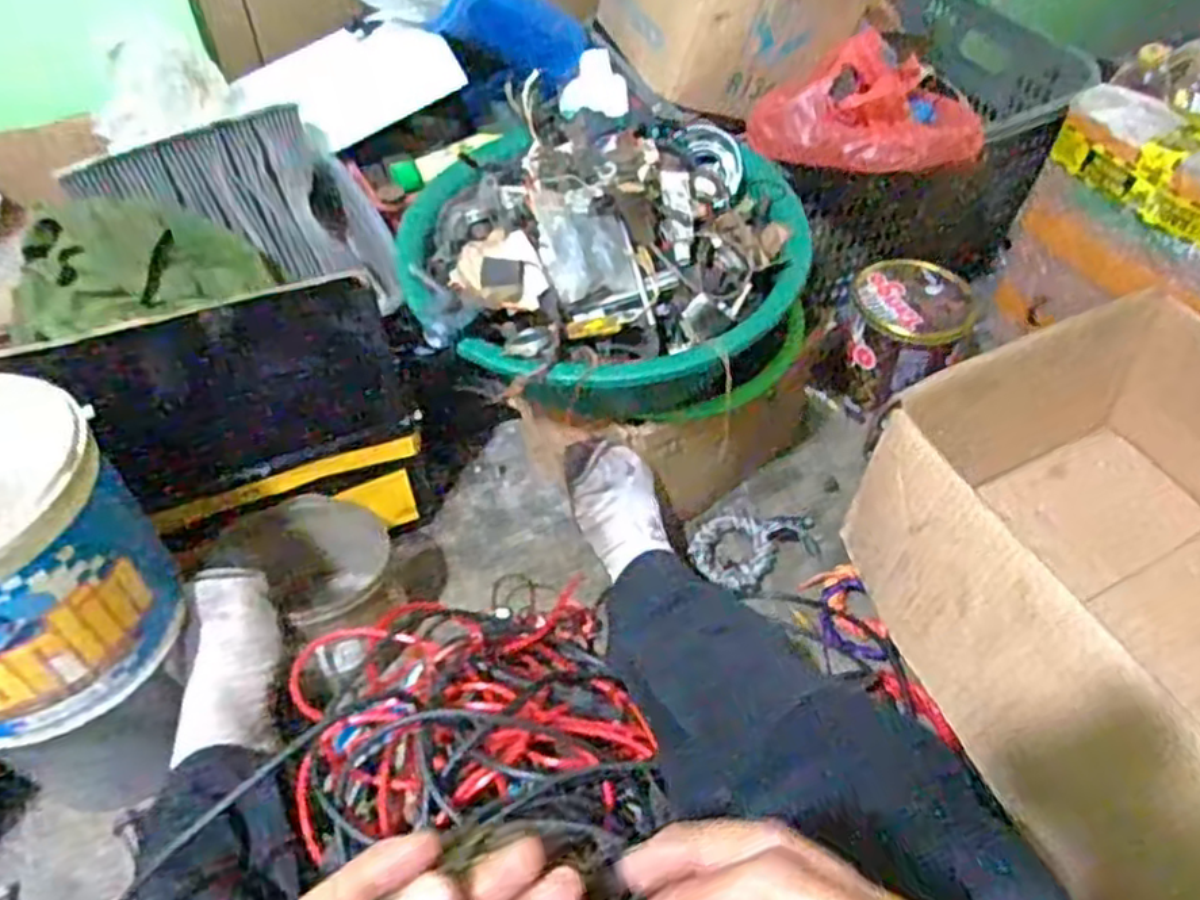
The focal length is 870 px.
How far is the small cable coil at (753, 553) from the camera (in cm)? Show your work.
Edges: (688, 550), (818, 550)
Physical span ~ 13.8 cm
Apparent span = 818 - 688 = 130 px
Distance = focal length * physical span / apparent span = 870 * 13.8 / 130 = 92.4 cm
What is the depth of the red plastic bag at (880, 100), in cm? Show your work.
Edges: (745, 122), (983, 122)
Physical span ~ 23.7 cm
Apparent span = 983 - 745 = 238 px
Distance = focal length * physical span / apparent span = 870 * 23.7 / 238 = 86.6 cm
